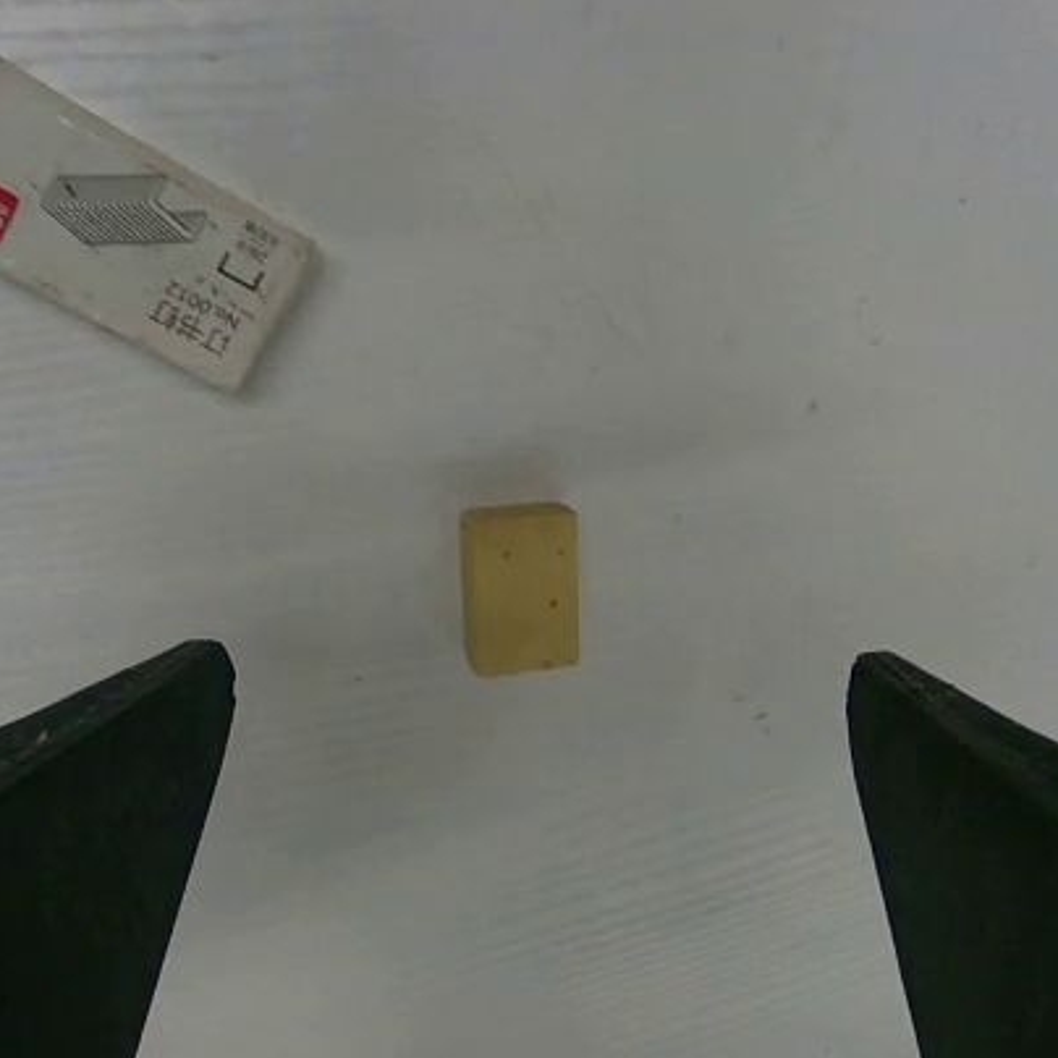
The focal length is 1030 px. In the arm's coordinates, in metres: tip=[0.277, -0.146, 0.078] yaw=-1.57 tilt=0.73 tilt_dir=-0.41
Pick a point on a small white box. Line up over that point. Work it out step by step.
Small white box: at (43, 192)
Spot straight below the gripper: (438, 568)
Error right in the image ≈ -0.064 m
Error up in the image ≈ 0.069 m
Image right, in the arm's axes = (cos(yaw), sin(yaw)) = (cos(-1.57), sin(-1.57)) = (0.001, -1.000)
Image up, in the arm's axes = (-sin(yaw), cos(yaw)) = (1.000, 0.001)
Move = error right × image right + error up × image up = -0.064 × (0.001, -1.000) + 0.069 × (1.000, 0.001) = (0.069, 0.064) m
Target = tip + move = (0.277, -0.146) + (0.069, 0.064) = (0.346, -0.082) m
Distance to move = √(0.069² + 0.064²) = 0.094 m
Lined up already (within 0.02 m)? 0.094 ≥ 0.02, so no
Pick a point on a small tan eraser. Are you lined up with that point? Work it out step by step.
Small tan eraser: at (519, 566)
Spot straight below the gripper: (438, 568)
Error right in the image ≈ 0.014 m
Error up in the image ≈ 0.002 m
Image right, in the arm's axes = (cos(yaw), sin(yaw)) = (cos(-1.57), sin(-1.57)) = (0.001, -1.000)
Image up, in the arm's axes = (-sin(yaw), cos(yaw)) = (1.000, 0.001)
Move = error right × image right + error up × image up = 0.014 × (0.001, -1.000) + 0.002 × (1.000, 0.001) = (0.002, -0.014) m
Target = tip + move = (0.277, -0.146) + (0.002, -0.014) = (0.279, -0.160) m
Distance to move = √(0.002² + (-0.014)²) = 0.014 m
Lined up (within 0.02 m)? 0.014 < 0.02, so yes
